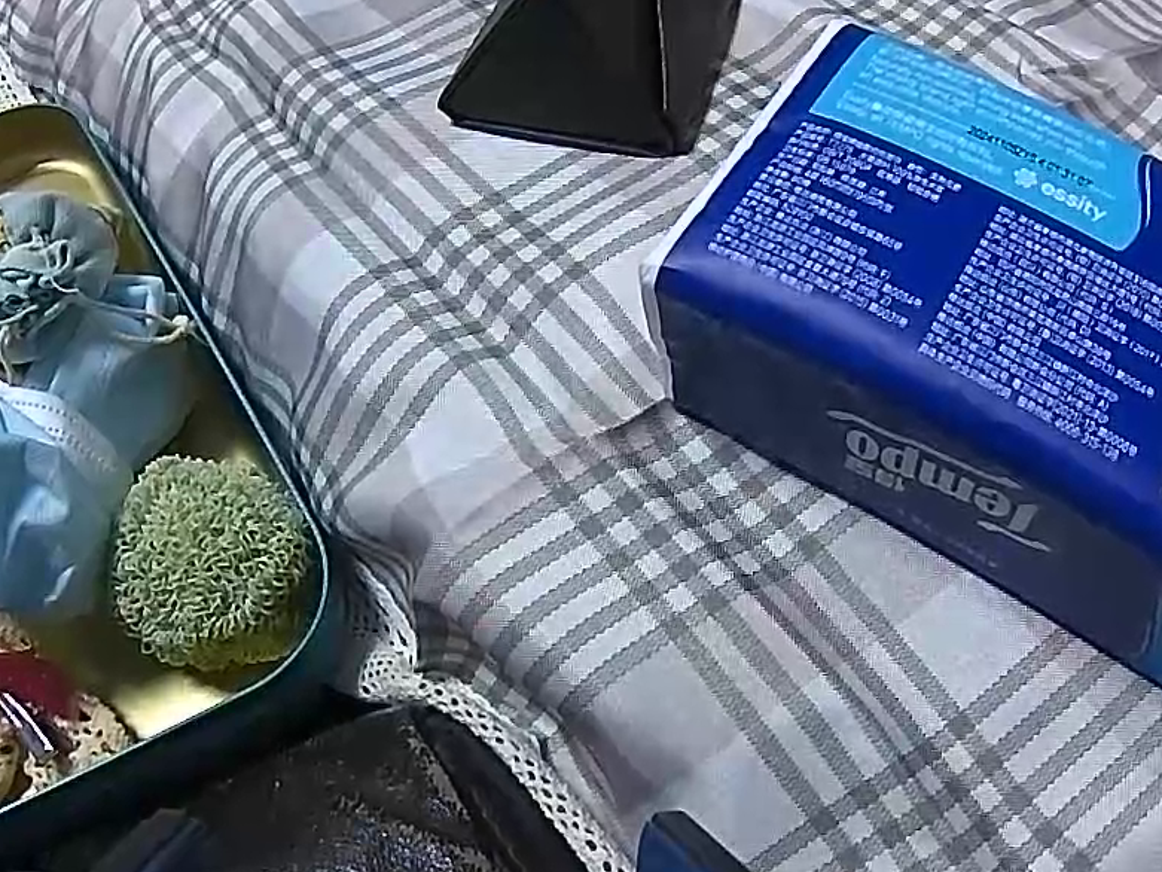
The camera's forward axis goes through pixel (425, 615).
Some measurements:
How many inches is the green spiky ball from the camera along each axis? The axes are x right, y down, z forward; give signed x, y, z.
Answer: -2.3, -0.1, 11.5
